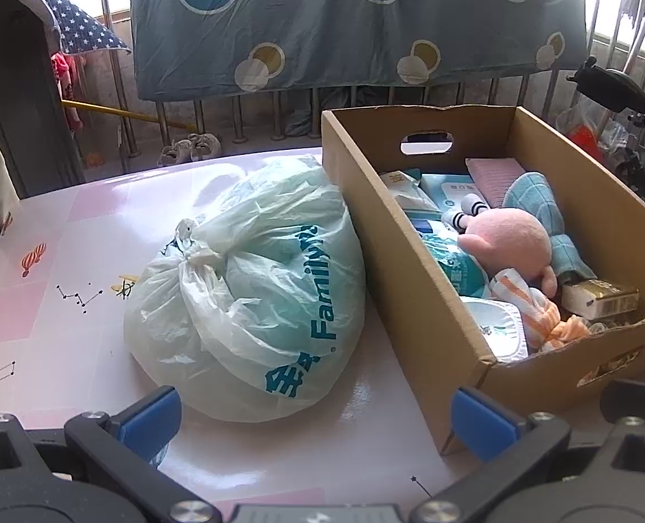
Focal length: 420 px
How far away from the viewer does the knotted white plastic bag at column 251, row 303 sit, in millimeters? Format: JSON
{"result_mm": 329}
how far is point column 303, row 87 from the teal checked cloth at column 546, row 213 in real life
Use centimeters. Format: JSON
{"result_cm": 125.4}
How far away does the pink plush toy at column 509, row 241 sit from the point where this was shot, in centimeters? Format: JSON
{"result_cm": 38.2}
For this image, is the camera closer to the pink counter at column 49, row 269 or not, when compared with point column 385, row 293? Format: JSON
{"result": false}
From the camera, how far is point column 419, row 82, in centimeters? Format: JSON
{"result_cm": 148.0}
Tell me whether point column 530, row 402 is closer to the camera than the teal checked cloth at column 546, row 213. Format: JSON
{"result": true}
